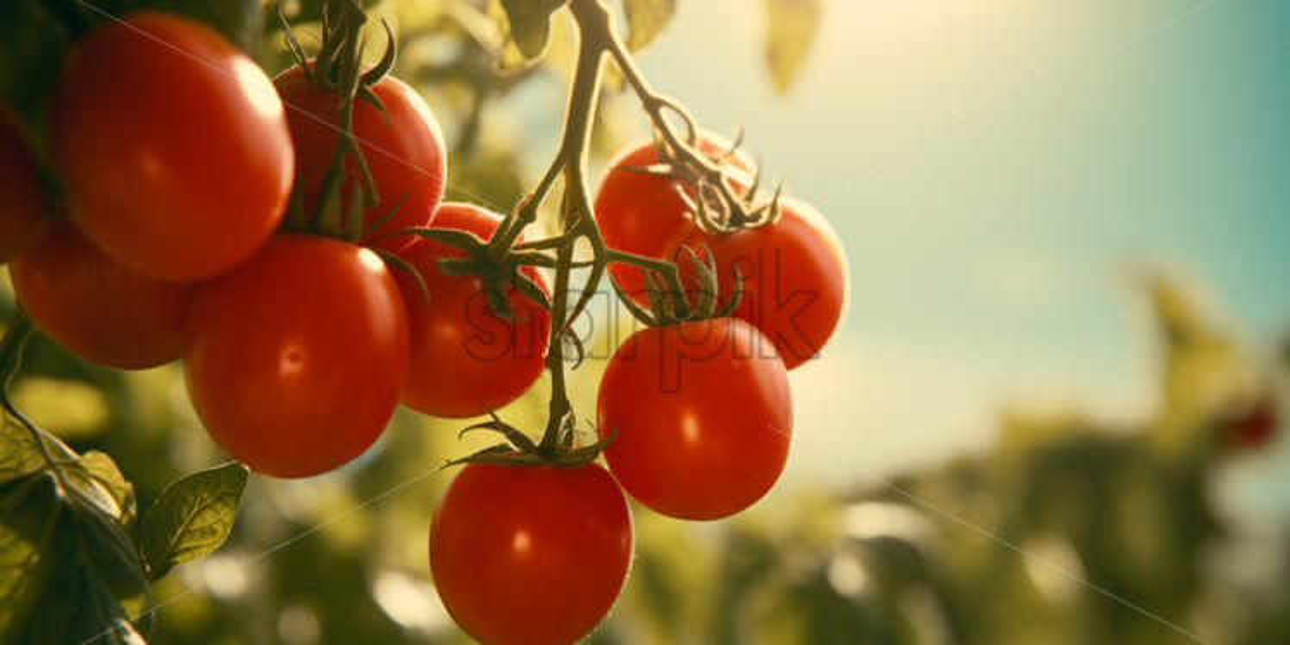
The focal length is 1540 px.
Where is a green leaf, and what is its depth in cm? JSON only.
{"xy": [192, 518], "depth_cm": 32.5}
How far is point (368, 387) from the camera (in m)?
0.284
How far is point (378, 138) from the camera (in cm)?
31.4
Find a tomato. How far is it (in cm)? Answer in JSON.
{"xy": [171, 147], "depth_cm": 25.0}
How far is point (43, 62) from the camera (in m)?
0.246
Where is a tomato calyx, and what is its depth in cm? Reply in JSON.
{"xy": [533, 449], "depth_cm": 33.6}
